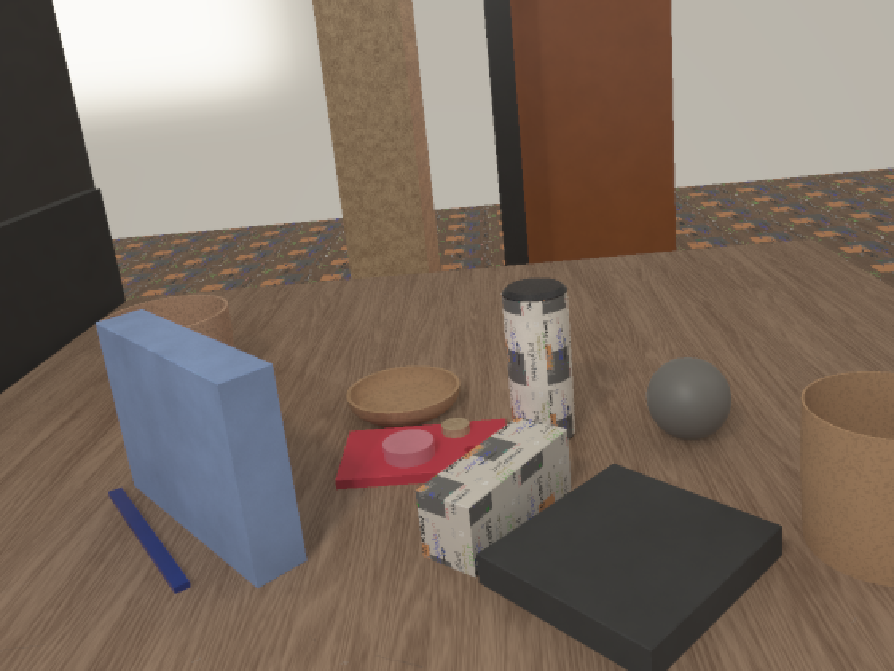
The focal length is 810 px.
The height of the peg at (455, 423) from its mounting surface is 0.7 cm.
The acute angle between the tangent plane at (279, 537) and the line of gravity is 0°.
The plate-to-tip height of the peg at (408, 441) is 1.2 cm.
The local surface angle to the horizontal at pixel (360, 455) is 0°.
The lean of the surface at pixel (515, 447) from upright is 90°.
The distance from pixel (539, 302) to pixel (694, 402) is 14.2 cm.
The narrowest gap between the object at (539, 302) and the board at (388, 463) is 0.5 cm.
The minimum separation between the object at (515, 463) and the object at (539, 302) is 4.2 cm.
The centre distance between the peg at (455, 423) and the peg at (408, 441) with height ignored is 5.1 cm.
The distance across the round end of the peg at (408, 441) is 4.2 cm.
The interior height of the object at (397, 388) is 1.5 cm.
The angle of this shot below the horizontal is 20°.
